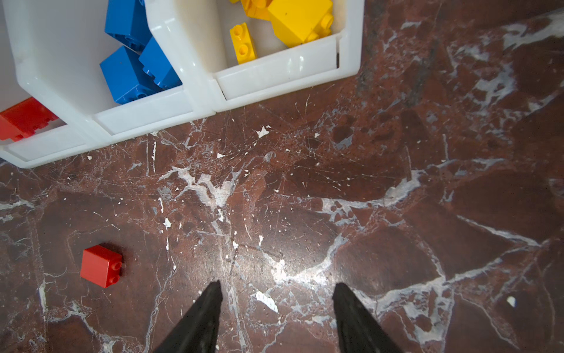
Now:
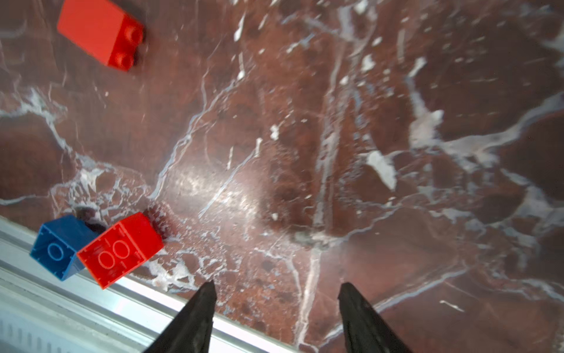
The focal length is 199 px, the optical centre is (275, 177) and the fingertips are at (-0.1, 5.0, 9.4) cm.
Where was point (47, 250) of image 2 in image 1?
out of view
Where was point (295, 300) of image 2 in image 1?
out of view
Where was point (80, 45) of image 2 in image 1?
[91, 280]
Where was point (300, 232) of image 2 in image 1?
out of view
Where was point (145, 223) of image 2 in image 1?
out of view
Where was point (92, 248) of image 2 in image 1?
out of view
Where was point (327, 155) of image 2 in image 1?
[233, 300]
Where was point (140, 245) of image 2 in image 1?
out of view
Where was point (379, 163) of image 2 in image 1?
[263, 298]
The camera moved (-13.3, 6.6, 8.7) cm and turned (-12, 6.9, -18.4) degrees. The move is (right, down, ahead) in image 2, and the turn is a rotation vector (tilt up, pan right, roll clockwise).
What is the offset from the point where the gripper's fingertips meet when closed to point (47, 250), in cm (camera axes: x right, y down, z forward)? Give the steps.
Same point in image 1: out of view, so can't triangulate
Depth ≈ 15.5 cm
Right of the camera ≈ -17.8 cm
Down from the camera ≈ 5.3 cm
Offset = (right, down, depth) − fingertips = (-17.8, 5.3, 15.5) − (-0.1, 5.0, 9.4) = (-17.7, 0.3, 6.1) cm
Between the fingers? no
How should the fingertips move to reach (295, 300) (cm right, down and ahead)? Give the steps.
Same point in image 1: out of view, so can't triangulate
Depth ≈ 15.5 cm
Right of the camera ≈ 1.5 cm
Down from the camera ≈ 9.0 cm
Offset = (right, down, depth) − fingertips = (1.5, 9.0, 15.5) − (-0.1, 5.0, 9.4) = (1.6, 4.0, 6.1) cm
Between the fingers? no
